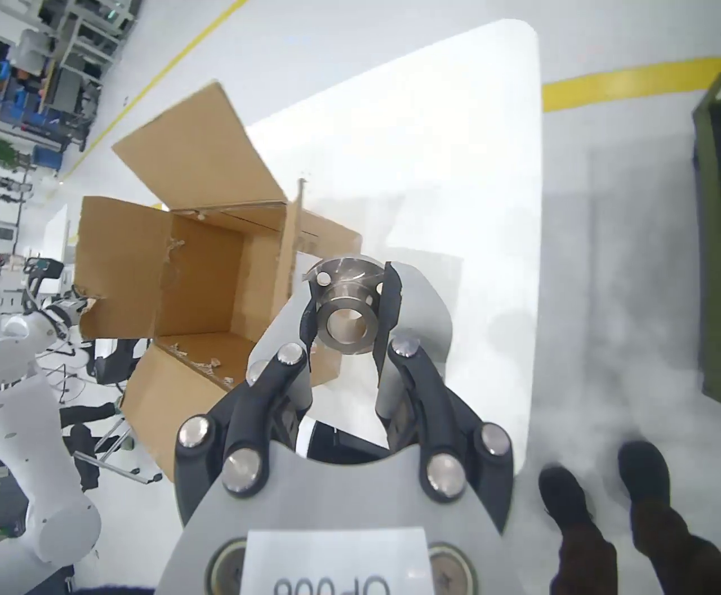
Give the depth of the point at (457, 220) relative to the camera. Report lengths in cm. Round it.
Roughly 35 cm.
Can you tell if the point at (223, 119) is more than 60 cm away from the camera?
Nope.
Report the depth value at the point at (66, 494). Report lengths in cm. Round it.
Close to 40 cm.
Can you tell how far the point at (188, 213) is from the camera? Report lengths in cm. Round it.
It's 45 cm away.
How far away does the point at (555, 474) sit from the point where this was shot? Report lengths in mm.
Somewhere near 733 mm.
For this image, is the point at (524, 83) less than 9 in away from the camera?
Nope.
